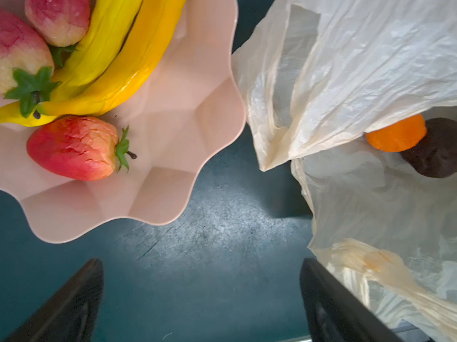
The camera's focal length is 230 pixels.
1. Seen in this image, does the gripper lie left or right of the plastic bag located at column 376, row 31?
Left
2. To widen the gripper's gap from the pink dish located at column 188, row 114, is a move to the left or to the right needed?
Right
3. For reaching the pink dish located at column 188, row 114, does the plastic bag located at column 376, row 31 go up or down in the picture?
Down
